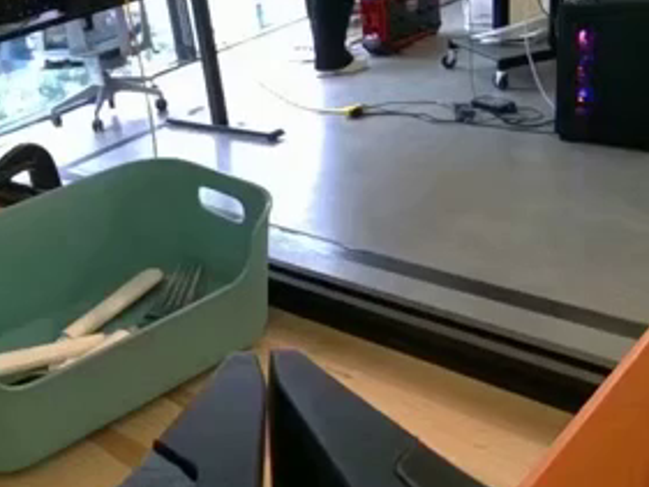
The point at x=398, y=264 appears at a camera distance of 2.3 metres.
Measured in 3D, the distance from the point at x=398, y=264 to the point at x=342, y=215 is 0.4 metres.
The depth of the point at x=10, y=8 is 2.3 metres.
